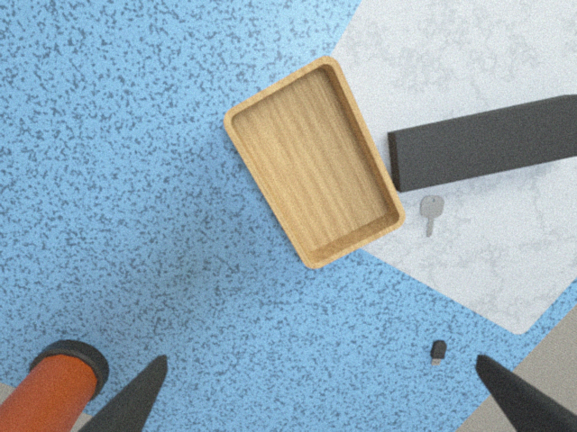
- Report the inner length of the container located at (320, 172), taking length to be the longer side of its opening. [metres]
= 0.176
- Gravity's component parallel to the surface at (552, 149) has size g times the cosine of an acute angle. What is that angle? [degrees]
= 90
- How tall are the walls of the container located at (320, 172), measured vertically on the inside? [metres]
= 0.034
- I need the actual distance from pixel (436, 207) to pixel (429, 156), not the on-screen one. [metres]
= 0.072
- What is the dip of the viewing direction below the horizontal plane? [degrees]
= 72
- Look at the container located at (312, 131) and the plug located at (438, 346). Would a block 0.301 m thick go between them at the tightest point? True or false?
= false
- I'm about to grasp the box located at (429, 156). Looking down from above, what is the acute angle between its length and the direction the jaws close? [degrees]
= 11
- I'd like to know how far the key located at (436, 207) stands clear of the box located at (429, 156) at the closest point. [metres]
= 0.018
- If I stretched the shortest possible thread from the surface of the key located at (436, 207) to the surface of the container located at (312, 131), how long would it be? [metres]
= 0.033
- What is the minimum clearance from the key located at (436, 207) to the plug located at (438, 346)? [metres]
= 0.154
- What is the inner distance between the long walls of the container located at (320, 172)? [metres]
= 0.108
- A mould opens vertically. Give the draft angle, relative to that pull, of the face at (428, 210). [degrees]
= 90
